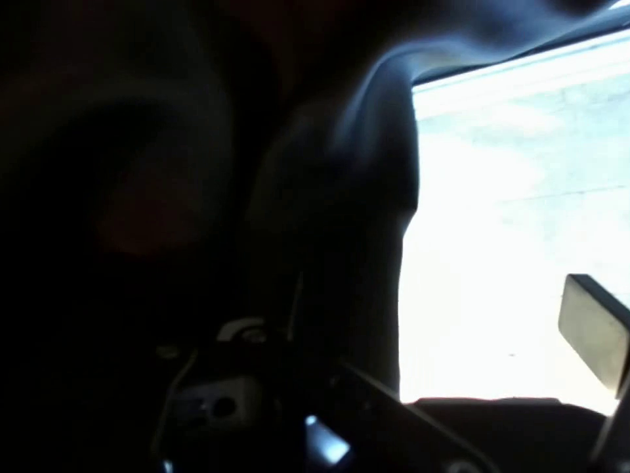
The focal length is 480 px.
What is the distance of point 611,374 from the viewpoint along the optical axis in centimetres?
12.7

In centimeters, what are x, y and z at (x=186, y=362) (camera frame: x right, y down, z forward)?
(-2.8, 2.7, 10.5)

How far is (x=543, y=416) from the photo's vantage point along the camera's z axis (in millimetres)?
90

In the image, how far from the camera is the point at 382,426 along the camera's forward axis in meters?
0.079

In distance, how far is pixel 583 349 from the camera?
14.1 centimetres

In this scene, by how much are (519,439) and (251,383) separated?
54 mm

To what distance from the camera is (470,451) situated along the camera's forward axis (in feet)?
0.234

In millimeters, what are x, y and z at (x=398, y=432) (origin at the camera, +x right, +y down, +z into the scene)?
(13, 31, 76)

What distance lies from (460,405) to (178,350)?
6.1 cm

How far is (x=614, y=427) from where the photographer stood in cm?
7.6

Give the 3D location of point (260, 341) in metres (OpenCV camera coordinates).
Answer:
(-0.013, 0.025, 0.113)

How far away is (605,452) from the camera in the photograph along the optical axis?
0.070m

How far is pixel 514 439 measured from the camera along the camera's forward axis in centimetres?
8.4

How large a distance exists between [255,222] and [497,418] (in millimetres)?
111

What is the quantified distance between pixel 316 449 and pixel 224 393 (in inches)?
0.91

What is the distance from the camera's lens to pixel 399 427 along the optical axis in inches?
3.04
